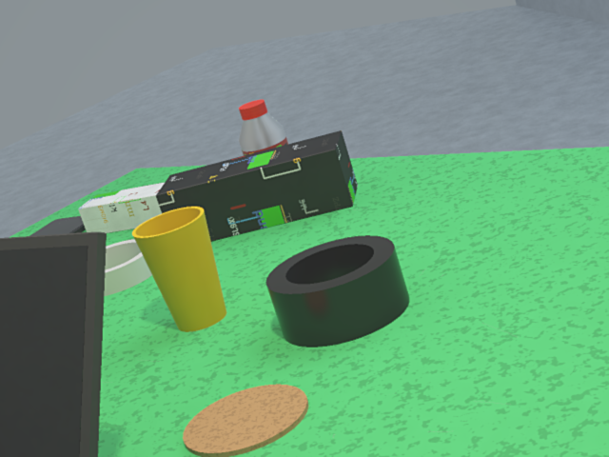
Operator: What's the depth of the cup at (184, 267) in this frame?
Robot: 109.3 cm
Operator: What's the depth of the box at (266, 187) in this frame?
Robot: 132.2 cm
Operator: What's the depth of the coaster at (245, 421) in this frame?
Robot: 91.0 cm
